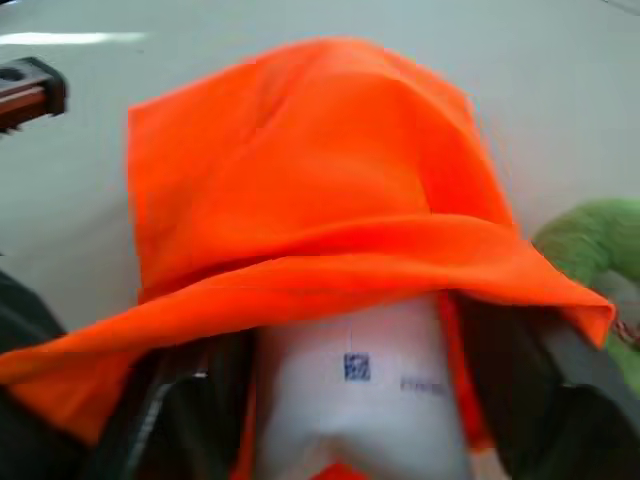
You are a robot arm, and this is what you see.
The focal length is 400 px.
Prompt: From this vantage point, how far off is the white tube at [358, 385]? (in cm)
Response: The camera is 6.3 centimetres from the white tube at [358, 385].

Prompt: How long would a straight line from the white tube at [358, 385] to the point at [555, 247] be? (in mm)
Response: About 102 millimetres apart.

